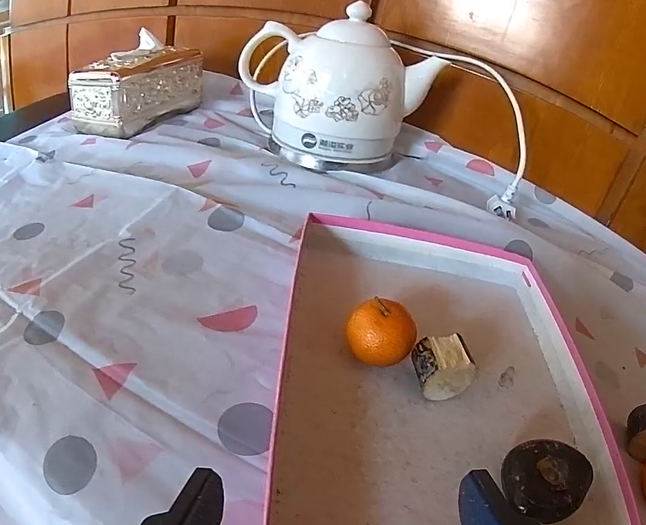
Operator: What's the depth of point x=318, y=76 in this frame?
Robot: About 42.0 centimeters
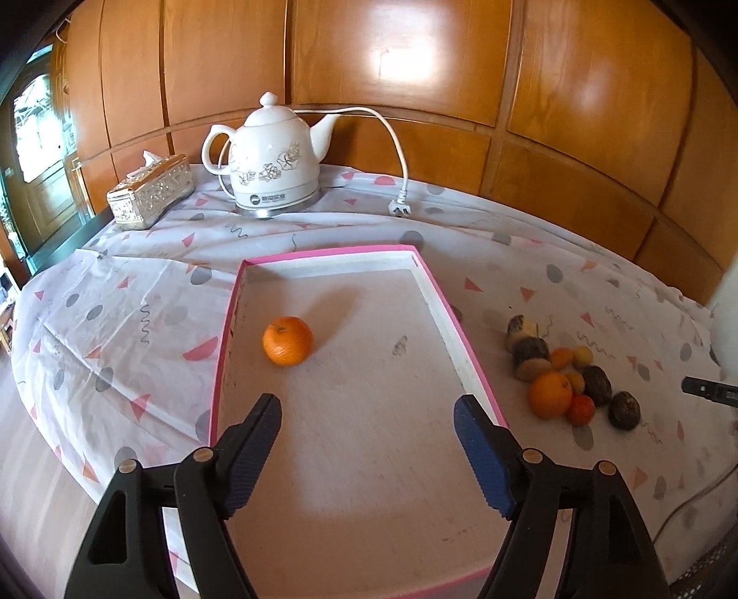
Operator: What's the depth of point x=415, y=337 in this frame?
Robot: About 25.0 centimeters
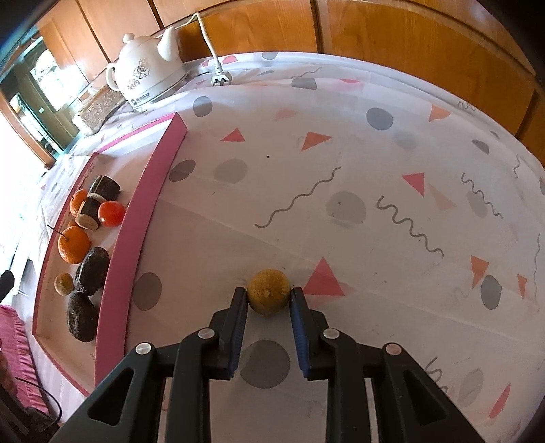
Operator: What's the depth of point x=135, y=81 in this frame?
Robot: About 26.5 centimeters
